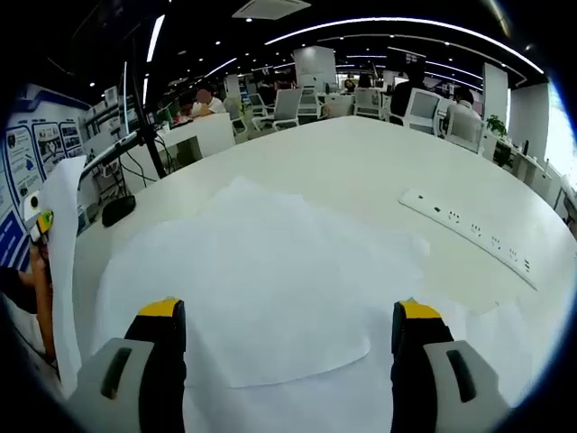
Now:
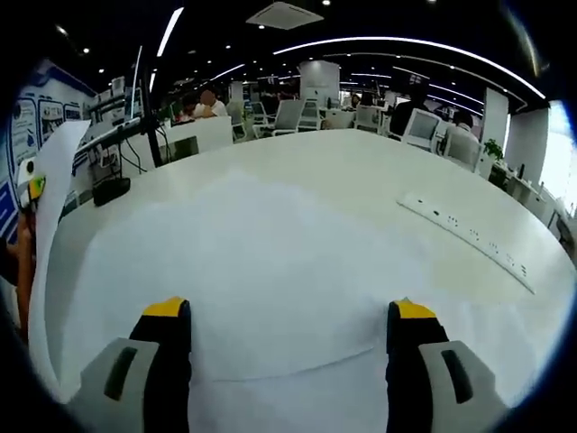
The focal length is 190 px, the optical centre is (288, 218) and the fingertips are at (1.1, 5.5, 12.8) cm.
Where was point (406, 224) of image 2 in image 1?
[406, 223]
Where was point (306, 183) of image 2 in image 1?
[307, 187]
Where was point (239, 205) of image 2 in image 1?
[242, 218]
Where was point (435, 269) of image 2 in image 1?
[433, 272]
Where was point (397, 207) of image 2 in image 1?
[397, 206]
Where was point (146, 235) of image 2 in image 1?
[157, 257]
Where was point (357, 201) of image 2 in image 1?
[357, 203]
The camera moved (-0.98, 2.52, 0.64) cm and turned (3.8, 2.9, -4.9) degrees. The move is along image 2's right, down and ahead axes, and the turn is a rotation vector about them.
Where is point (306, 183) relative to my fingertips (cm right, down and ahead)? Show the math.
In image 1: (307, 187)
Lens distortion: small
With the camera's turn undone = (307, 187) rotated by (-3.8, -2.9, 4.9) degrees = (299, 201)
Parallax in y = 201 - 183 = 18 px
Pixels from centre = 201 - 218 = -17 px
Depth = (focal length * move down - pixels from centre * move ahead) / parallax = (190 * 2.52 - (-17) * 0.64) / 18 = (478.8 - (-10.88)) / 18 = 489.68 / 18 = 27.2 cm
Right of the camera = (x - centre x) * depth / focal length = (306 - 288) * 27.2 / 190 = 2.6 cm
Down from the camera = (y - centre y) * depth / focal length = (183 - 218) * 27.2 / 190 = -5.0 cm
Offset = (right, down, depth) - fingertips = (2.6, -5.0, 27.2) - (1.1, 5.5, 12.8) = (1.5, -10.5, 14.4) cm
Between the fingers? no
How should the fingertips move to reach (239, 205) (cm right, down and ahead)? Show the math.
In image 1: (242, 218)
Lens distortion: small
With the camera's turn undone = (242, 218) rotated by (-3.8, -2.9, 4.9) degrees = (231, 226)
Parallax in y = 226 - 205 = 21 px
Pixels from centre = 226 - 218 = 8 px
Depth = (focal length * move down - pixels from centre * move ahead) / parallax = (190 * 2.52 - 8 * 0.64) / 21 = (478.8 - 5.12) / 21 = 473.68 / 21 = 22.6 cm
Right of the camera ~ -6.0 cm
Down from the camera ~ -1.7 cm
Offset = (right, down, depth) - fingertips = (-6.0, -1.7, 22.6) - (1.1, 5.5, 12.8) = (-7.1, -7.2, 9.8) cm
Between the fingers? no
